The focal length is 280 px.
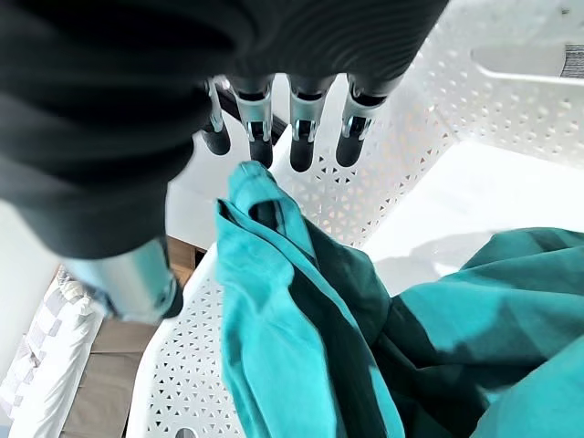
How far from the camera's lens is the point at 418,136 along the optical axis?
0.28 metres

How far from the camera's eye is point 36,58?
1.44 inches

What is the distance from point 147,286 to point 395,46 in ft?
0.31

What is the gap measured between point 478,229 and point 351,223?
0.369 feet

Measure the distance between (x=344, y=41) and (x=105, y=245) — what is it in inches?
2.84

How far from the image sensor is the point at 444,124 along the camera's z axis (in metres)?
0.28

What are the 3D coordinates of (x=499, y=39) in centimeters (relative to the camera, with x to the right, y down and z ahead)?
(13.4, -11.9, 16.9)

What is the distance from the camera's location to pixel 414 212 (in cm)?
29.5

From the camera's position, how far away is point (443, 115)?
266mm

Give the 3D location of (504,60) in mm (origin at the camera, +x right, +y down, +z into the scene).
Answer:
(144, -111, 179)

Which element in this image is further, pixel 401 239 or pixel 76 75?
pixel 401 239

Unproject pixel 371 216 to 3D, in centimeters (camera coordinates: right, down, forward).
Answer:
(9.6, -1.4, 30.3)

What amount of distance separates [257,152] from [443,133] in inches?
8.27

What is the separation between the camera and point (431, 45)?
207mm

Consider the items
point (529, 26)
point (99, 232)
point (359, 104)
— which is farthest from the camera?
point (529, 26)

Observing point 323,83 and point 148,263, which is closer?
point 148,263

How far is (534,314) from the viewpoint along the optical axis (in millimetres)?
112

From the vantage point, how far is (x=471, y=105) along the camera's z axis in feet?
0.76

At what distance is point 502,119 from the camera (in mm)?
222

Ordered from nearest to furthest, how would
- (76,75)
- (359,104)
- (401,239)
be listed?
(76,75) → (359,104) → (401,239)

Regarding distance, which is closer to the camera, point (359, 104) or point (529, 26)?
point (359, 104)

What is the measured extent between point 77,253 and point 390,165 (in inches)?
10.90

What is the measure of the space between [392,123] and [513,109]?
89 mm
